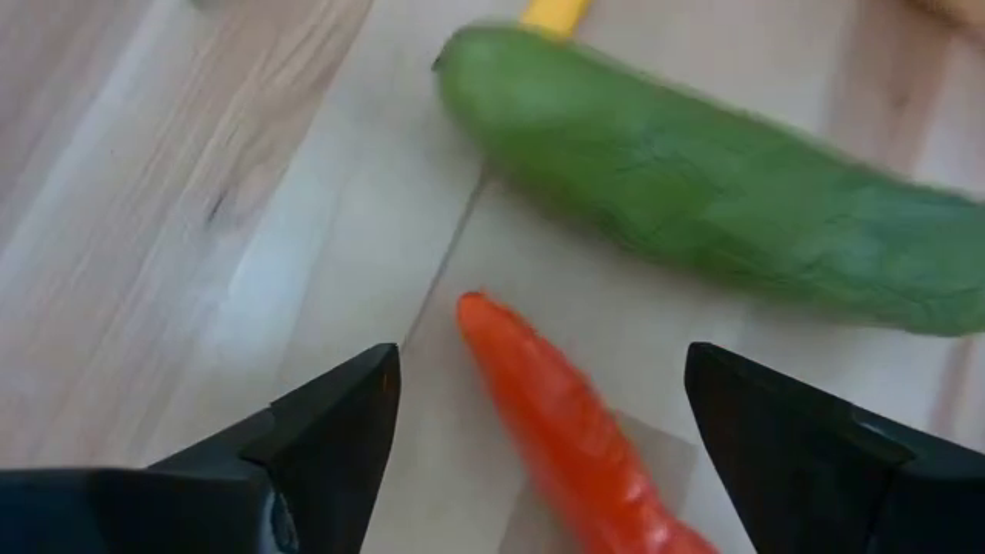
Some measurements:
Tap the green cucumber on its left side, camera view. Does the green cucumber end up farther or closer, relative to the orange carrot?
farther

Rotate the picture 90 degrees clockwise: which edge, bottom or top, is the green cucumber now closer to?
bottom

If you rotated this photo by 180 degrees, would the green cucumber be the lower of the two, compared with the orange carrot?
yes

